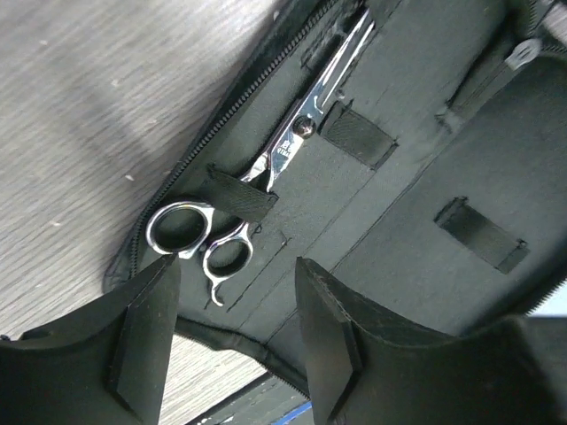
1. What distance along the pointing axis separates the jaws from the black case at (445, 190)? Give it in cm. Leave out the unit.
5.2
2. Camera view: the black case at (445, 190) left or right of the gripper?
right
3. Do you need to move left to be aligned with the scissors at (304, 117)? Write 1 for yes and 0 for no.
0
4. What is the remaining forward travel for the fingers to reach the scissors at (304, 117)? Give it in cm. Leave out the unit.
4.5
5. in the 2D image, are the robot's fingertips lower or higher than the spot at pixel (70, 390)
higher
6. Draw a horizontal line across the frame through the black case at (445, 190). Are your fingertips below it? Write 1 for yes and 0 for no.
1
